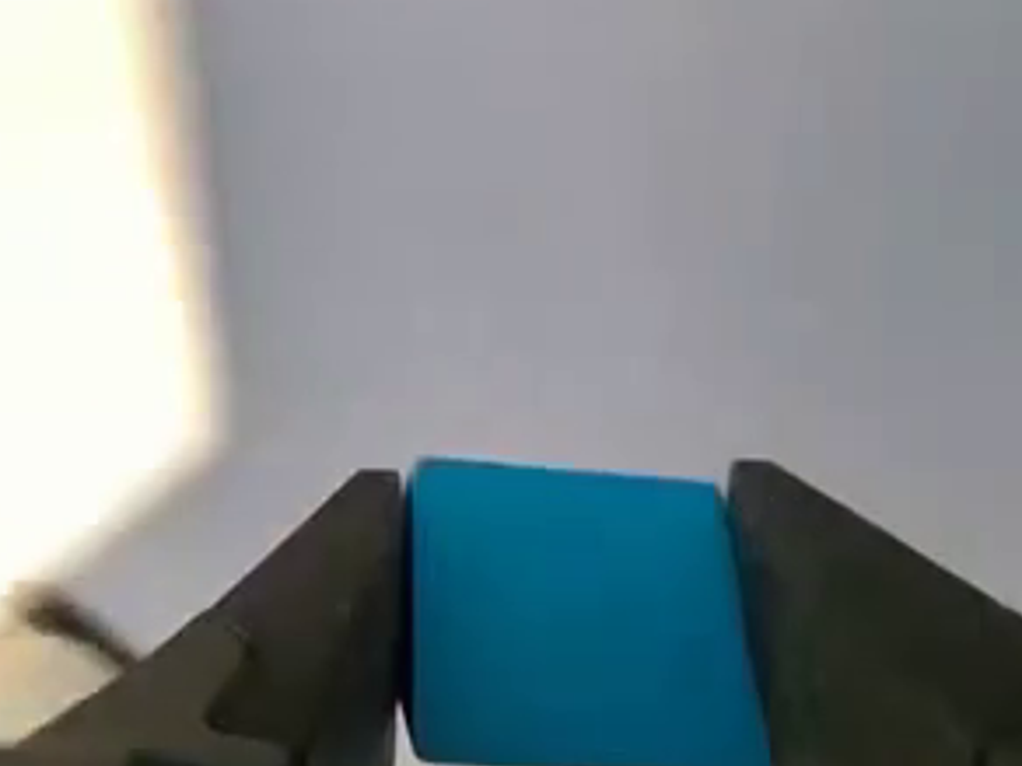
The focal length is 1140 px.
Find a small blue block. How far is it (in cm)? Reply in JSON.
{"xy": [582, 613], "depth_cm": 9.0}
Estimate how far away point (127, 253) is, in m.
0.219
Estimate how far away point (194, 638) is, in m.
0.070
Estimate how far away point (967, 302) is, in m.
0.134
